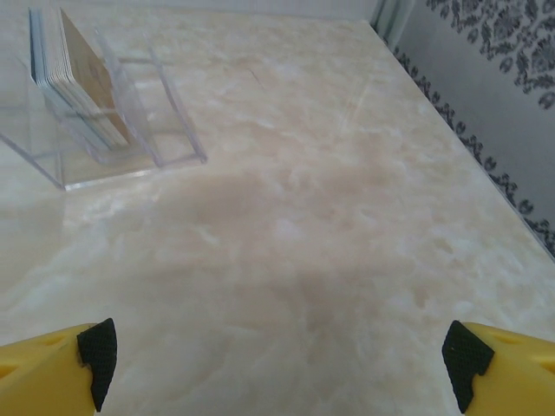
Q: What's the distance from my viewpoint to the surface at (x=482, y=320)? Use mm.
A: 203 millimeters
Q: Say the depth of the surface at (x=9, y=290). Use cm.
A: 17.1 centimeters
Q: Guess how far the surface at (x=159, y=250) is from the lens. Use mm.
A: 198 millimeters
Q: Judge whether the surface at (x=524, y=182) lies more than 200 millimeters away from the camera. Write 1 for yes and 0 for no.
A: 1
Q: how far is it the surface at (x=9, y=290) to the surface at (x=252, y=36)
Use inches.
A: 13.2 inches
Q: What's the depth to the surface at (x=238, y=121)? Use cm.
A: 28.3 centimeters
